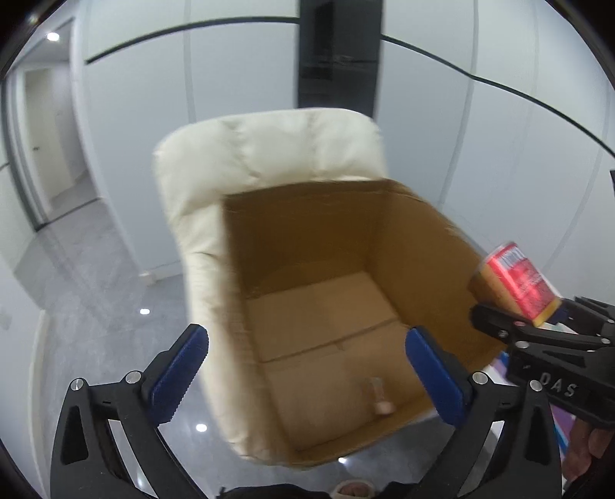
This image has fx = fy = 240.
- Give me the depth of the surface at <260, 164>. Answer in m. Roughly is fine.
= 0.44
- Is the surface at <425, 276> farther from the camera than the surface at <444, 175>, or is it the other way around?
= surface at <444, 175>
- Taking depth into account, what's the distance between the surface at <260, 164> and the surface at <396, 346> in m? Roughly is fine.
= 0.43
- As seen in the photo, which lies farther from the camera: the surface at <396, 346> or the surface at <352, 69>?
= surface at <352, 69>
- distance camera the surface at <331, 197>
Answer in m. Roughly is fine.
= 0.34
